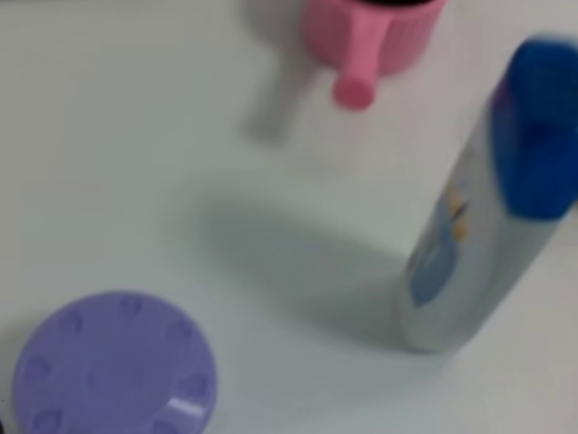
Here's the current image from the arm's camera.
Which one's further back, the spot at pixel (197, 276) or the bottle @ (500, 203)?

the spot at pixel (197, 276)

